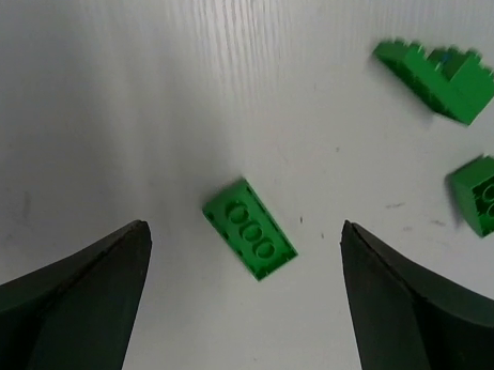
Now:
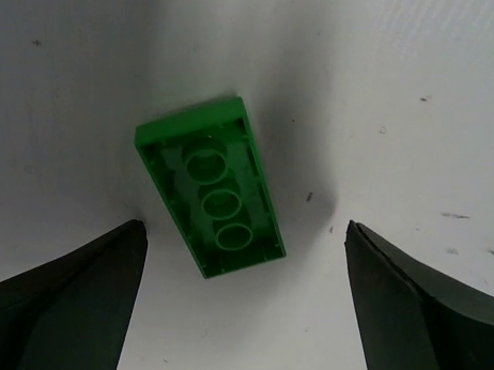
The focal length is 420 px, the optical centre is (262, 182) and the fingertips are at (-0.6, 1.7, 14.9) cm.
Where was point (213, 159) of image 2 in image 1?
[242, 212]
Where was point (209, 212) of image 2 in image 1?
[248, 240]
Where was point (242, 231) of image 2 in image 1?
[269, 246]
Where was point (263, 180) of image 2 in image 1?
[270, 215]
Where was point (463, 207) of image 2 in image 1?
[398, 198]
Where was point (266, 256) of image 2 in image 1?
[288, 257]
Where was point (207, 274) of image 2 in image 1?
[259, 278]
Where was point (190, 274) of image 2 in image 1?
[250, 281]
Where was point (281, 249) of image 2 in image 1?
[294, 251]
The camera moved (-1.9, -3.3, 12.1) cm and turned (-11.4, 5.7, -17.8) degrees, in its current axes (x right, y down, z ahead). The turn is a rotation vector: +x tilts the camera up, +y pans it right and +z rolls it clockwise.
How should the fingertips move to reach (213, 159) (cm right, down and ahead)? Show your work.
In image 1: (242, 212)
Lens distortion: small
Corrected for the turn = (242, 212) rotated by (11.4, -5.7, 17.8) degrees = (205, 115)
Shift in y = 115 − 159 = -44 px
Pixels from centre = 115 − 182 = -67 px
Depth = (focal length × move down − pixels from centre × move ahead) / shift = (420 × (-3.3) − (-67) × 12.1) / (-44) = (-1386 − (-810.7)) / (-44) = -575.3 / (-44) = 13.1 cm
Right of the camera = (x − centre x) × depth / focal length = (213 − 262) × 13.1 / 420 = -1.5 cm
Down from the camera = (y − centre y) × depth / focal length = (159 − 182) × 13.1 / 420 = -0.7 cm
From the fingertips = (right, down, depth) − fingertips = (-1.5, -0.7, 13.1) − (-0.6, 1.7, 14.9) = (-0.9, -2.4, -1.8) cm
Is that point where the fingertips would close? no
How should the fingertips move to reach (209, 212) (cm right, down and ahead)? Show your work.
In image 1: (248, 240)
Lens distortion: small
Corrected for the turn = (248, 240) rotated by (11.4, -5.7, 17.8) degrees = (202, 144)
Shift in y = 144 − 212 = -68 px
Pixels from centre = 144 − 182 = -38 px
Depth = (focal length × move down − pixels from centre × move ahead) / shift = (420 × (-3.3) − (-38) × 12.1) / (-68) = (-1386 − (-459.8)) / (-68) = -926.2 / (-68) = 13.6 cm
Right of the camera = (x − centre x) × depth / focal length = (209 − 262) × 13.6 / 420 = -1.7 cm
Down from the camera = (y − centre y) × depth / focal length = (212 − 182) × 13.6 / 420 = 1.0 cm
From the fingertips = (right, down, depth) − fingertips = (-1.7, 1.0, 13.6) − (-0.6, 1.7, 14.9) = (-1.1, -0.7, -1.3) cm
Is that point where the fingertips would close? maybe
